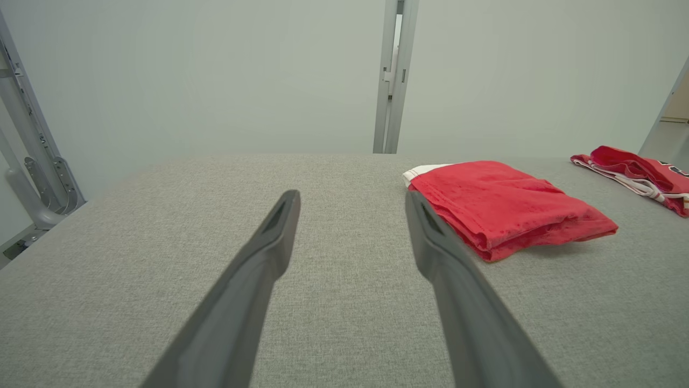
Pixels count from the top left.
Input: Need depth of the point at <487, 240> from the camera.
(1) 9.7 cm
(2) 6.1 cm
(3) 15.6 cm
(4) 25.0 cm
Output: 4
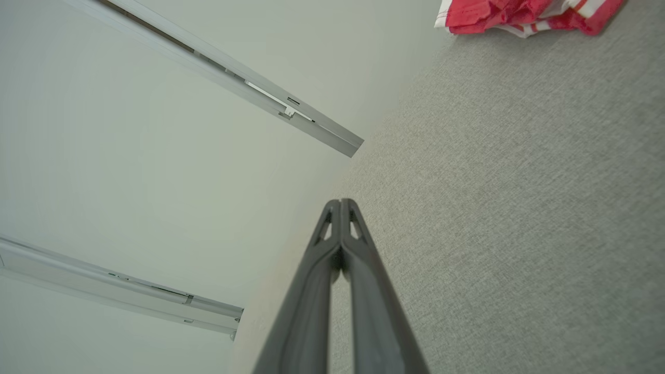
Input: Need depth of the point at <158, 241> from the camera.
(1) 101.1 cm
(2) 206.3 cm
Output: 1
